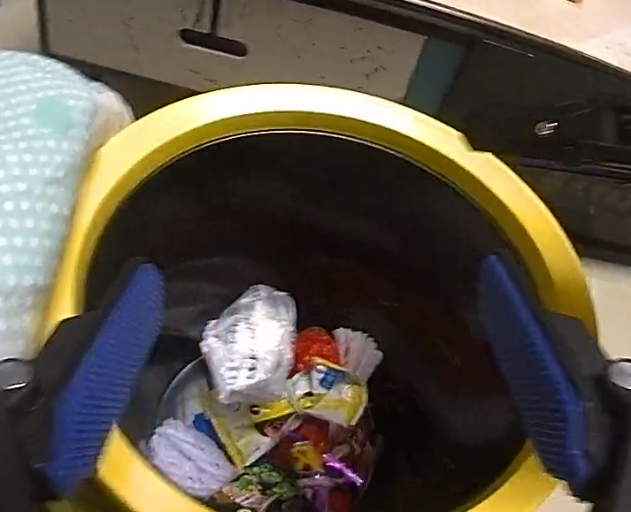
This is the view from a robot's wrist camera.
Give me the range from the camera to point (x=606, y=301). Around 94.4 centimeters.
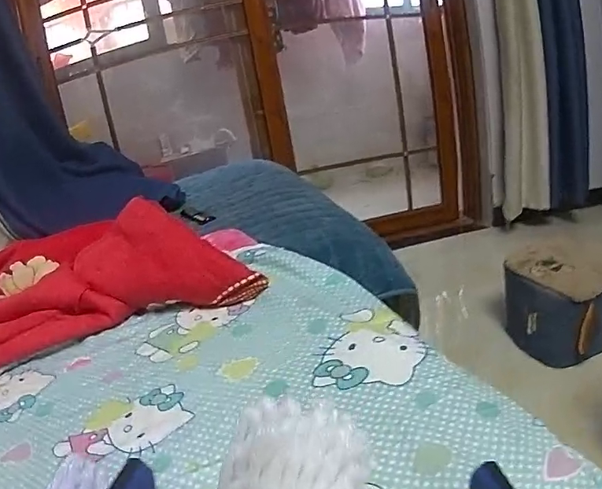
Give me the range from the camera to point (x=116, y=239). Around 55.1 centimeters.
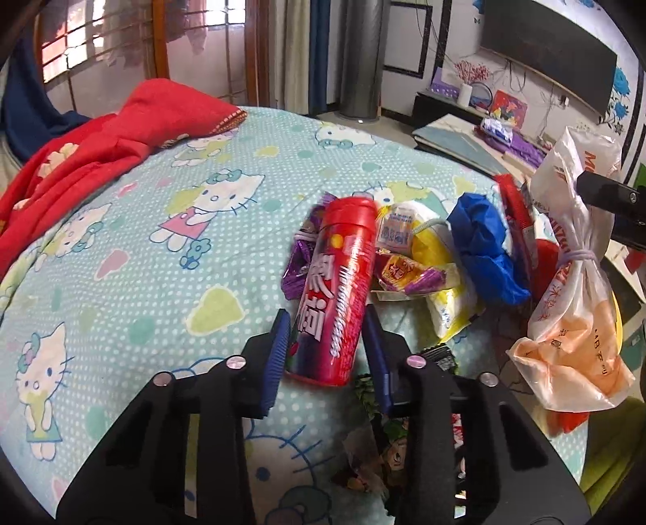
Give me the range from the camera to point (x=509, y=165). Around 72.7 centimeters.
